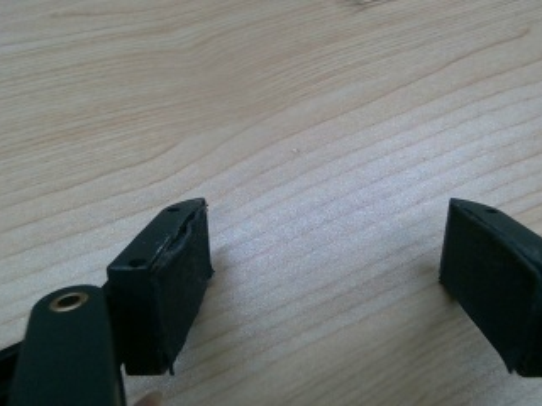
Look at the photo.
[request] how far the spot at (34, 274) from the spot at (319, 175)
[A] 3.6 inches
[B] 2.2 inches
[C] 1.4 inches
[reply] [A]
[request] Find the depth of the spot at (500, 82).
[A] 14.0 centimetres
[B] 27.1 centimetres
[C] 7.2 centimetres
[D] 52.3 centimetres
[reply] [A]
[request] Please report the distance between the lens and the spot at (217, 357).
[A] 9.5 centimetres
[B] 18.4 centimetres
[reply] [A]
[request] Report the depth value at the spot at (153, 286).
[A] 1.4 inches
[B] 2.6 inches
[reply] [B]
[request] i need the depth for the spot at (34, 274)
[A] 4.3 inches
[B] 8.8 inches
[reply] [A]
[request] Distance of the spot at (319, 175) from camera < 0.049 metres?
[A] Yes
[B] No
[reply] [B]
